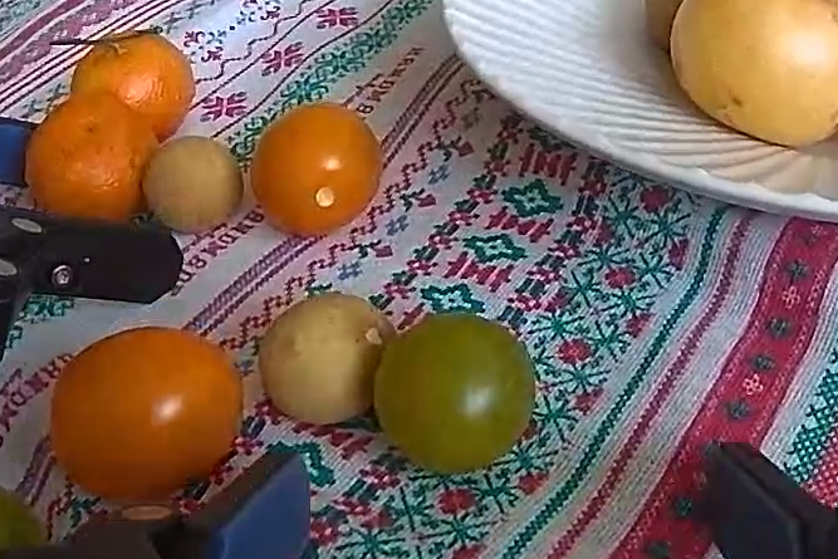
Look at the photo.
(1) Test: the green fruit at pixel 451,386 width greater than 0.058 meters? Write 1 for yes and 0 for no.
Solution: 0
